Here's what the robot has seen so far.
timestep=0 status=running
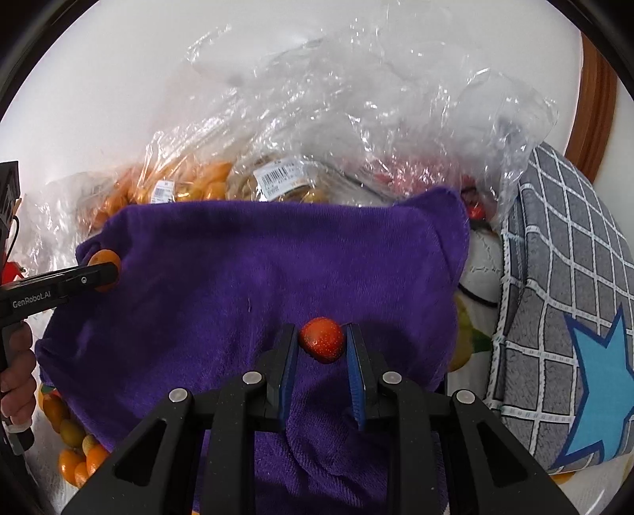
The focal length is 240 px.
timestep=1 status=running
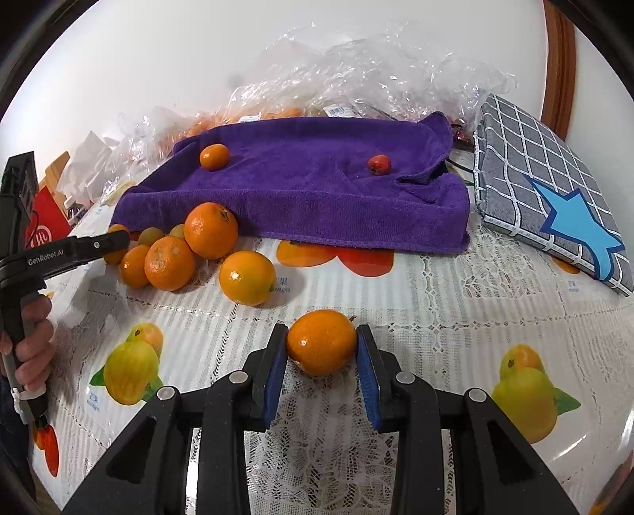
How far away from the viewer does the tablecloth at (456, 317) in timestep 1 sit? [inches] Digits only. 5.1
